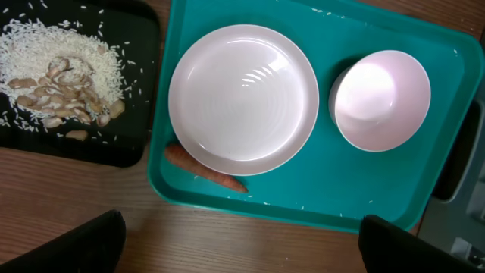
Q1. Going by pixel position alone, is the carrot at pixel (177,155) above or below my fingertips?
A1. Above.

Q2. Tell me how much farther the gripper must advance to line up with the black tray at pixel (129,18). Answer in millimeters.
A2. About 248mm.

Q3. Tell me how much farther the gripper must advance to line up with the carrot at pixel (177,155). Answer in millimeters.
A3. About 200mm.

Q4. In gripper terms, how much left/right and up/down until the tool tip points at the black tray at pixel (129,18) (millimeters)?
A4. 134mm to the left, then 71mm up.

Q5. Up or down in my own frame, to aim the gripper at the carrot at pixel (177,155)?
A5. Down.

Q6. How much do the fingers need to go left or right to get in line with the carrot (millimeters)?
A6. 83mm to the left.

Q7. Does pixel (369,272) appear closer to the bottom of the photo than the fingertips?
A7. Yes.

